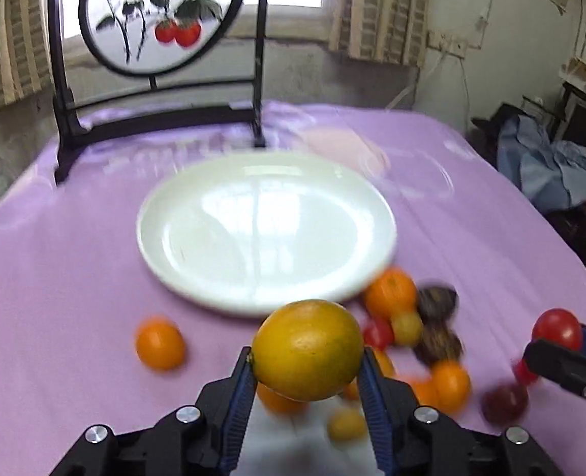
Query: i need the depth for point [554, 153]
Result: Approximately 87.9 centimeters.
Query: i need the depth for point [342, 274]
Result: Approximately 27.8 centimeters.
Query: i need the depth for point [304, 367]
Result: Approximately 9.4 centimeters.
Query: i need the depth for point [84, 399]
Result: Approximately 17.4 centimeters.
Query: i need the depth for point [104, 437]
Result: Approximately 5.9 centimeters.
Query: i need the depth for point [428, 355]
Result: Approximately 21.1 centimeters.
